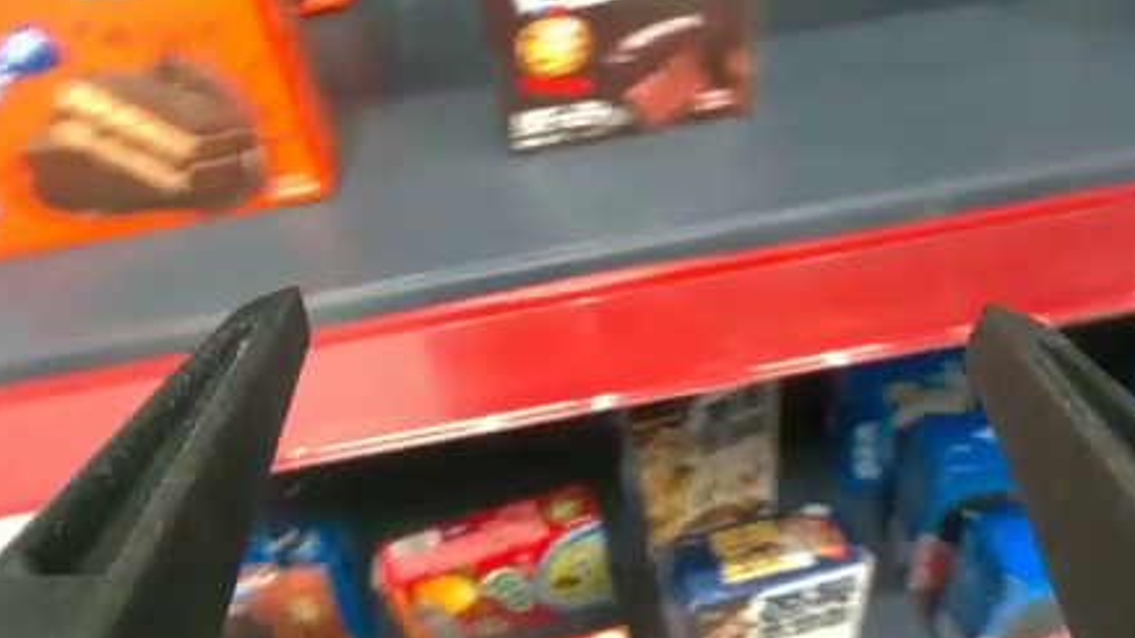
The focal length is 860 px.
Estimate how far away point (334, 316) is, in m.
0.26
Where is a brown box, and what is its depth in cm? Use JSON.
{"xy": [618, 14], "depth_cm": 28.1}
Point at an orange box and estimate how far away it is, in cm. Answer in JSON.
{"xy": [35, 89], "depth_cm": 26.0}
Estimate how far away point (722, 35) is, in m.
0.29
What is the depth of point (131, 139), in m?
0.28
